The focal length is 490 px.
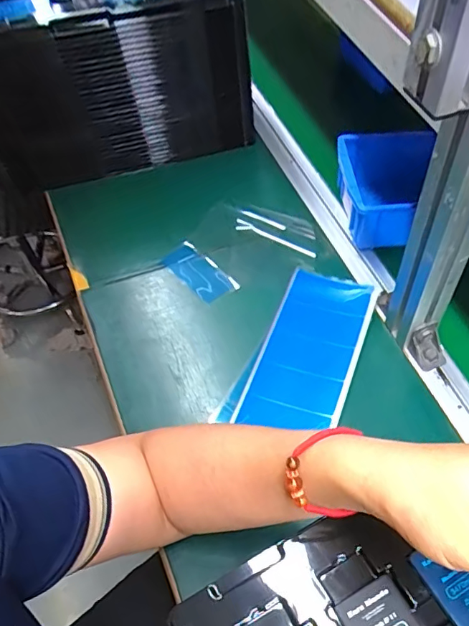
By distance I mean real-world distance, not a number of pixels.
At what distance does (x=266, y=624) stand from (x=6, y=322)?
136.3 centimetres

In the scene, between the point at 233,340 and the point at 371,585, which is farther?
the point at 233,340

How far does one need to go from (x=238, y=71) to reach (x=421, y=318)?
399 millimetres

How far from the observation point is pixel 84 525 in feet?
0.981

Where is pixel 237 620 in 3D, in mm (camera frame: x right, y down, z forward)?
(0, 192, 274)

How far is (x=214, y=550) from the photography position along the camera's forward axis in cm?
39.6

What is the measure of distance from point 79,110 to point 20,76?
0.213ft

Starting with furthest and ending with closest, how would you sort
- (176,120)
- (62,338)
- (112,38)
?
(62,338), (176,120), (112,38)

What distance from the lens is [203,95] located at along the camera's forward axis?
698 mm

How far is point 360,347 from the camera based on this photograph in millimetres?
513

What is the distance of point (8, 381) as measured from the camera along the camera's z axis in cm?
146.3

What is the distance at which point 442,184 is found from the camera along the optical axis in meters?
0.387

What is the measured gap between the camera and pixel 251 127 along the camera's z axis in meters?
0.734

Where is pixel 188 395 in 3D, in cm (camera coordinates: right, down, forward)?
(-4.6, 8.8, 50.4)

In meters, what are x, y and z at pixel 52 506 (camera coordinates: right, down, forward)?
(-0.110, 0.118, 0.291)

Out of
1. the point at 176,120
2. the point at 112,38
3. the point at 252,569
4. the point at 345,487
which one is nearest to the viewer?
the point at 345,487

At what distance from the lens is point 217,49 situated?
0.661 m

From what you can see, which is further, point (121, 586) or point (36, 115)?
point (36, 115)

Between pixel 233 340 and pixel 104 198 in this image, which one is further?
pixel 104 198

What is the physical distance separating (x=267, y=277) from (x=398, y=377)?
0.189 metres

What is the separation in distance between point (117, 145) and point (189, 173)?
0.099m

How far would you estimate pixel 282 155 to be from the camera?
74.8 cm

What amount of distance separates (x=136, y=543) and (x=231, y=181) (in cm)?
54.2
